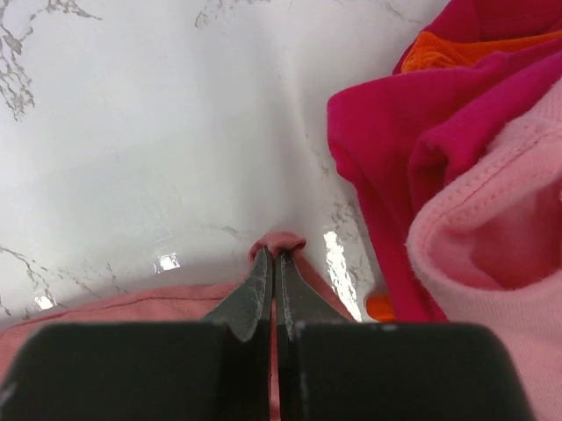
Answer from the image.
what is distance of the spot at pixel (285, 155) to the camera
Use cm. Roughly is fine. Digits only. 15
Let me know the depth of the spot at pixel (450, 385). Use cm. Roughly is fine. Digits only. 3
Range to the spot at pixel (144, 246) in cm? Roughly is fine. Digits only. 16
